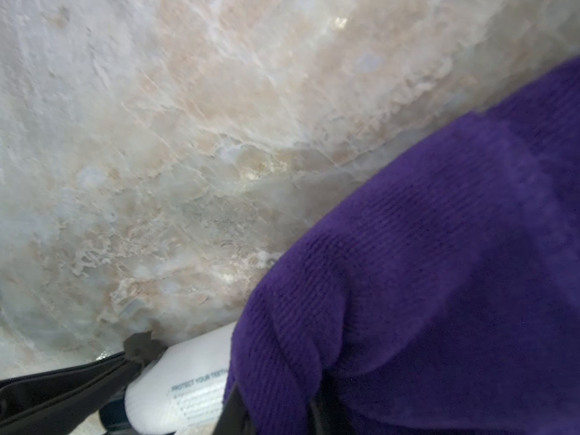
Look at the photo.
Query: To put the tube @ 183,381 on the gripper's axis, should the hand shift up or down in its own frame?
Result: down
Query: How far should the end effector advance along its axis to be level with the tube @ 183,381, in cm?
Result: 1.4 centimetres
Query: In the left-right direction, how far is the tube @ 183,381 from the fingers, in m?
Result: left: 0.045 metres
